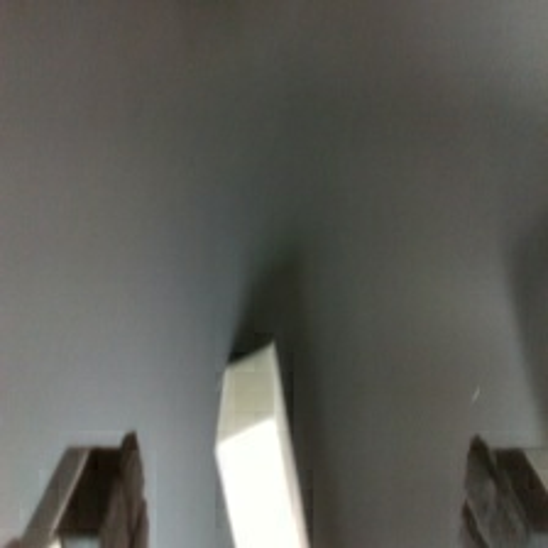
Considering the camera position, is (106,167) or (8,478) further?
(8,478)

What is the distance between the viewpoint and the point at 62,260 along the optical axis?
15.1 centimetres

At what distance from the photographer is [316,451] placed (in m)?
0.170

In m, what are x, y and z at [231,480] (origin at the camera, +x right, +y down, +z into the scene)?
(-0.016, 0.042, 0.135)

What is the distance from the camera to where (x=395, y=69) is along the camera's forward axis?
0.464ft

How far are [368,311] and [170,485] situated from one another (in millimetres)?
96

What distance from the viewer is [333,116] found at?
0.472ft

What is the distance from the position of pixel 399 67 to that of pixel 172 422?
0.397ft

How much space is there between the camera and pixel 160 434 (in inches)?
6.52

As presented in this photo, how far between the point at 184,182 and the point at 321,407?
7.7cm

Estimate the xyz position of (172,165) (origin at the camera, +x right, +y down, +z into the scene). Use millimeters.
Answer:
(-40, -22, 145)

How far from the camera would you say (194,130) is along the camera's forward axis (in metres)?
0.143

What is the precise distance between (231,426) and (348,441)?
0.194ft

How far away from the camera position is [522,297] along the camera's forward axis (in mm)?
159

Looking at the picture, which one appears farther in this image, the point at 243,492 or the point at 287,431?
the point at 287,431

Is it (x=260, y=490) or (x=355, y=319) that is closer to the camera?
(x=260, y=490)

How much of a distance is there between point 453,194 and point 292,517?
9.3 centimetres

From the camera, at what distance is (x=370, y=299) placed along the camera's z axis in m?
0.157

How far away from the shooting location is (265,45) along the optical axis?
13.9 cm

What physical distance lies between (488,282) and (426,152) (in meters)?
0.041

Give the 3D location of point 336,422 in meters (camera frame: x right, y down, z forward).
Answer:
(0.025, 0.037, 0.167)
